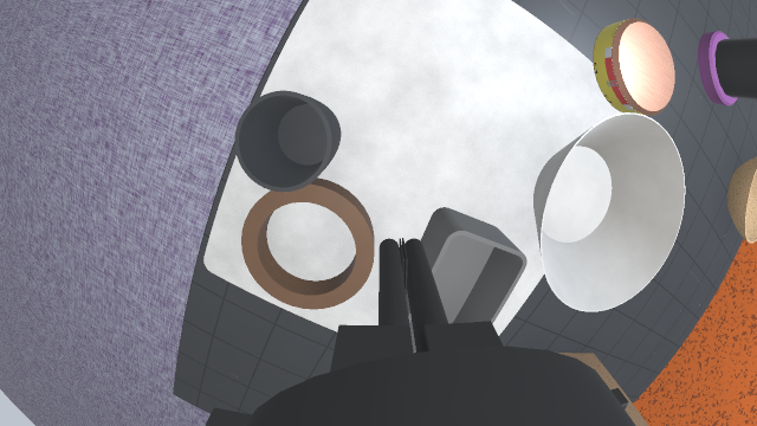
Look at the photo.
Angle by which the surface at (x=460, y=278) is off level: 0 deg
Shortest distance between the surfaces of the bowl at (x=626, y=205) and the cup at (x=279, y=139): 0.13 metres
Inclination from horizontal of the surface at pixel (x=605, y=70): 90 deg
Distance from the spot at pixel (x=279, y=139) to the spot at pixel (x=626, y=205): 0.30 metres
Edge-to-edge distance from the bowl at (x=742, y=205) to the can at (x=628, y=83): 0.20 metres
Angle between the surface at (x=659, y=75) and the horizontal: 0 deg
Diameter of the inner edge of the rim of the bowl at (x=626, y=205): 0.15 metres
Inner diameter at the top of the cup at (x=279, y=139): 0.05 metres
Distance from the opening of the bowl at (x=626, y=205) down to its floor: 0.07 metres
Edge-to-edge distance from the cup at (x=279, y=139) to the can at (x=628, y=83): 0.22 metres
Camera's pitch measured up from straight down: 17 deg
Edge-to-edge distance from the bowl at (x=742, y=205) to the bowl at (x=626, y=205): 0.20 metres
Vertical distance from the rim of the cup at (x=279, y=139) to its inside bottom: 0.07 metres
